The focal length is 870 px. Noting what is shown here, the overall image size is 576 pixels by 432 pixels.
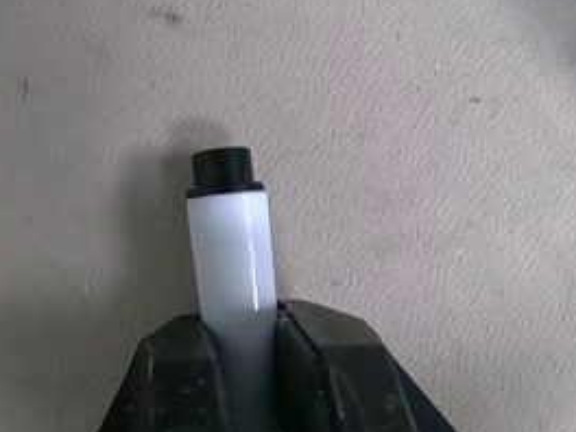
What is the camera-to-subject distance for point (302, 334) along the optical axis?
9.6 centimetres

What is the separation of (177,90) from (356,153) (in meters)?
0.022

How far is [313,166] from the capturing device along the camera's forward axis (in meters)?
0.099

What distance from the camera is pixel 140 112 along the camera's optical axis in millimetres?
98

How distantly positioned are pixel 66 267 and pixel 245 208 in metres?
0.021

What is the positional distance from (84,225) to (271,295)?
24mm

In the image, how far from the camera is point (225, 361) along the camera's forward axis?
4.01 inches

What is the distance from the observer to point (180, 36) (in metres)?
0.099

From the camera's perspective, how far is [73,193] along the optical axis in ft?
0.318

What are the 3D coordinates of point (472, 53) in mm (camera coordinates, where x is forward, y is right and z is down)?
(103, 21, -19)

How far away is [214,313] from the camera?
0.102 m

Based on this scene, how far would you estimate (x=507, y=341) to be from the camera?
0.102 metres

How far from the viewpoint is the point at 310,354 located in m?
0.091

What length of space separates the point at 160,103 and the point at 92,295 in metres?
0.023

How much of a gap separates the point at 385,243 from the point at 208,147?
0.023 m

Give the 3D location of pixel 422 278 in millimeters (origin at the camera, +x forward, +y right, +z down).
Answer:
(100, 15, 7)

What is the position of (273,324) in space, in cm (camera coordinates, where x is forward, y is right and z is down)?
(10.3, -0.2, 1.3)
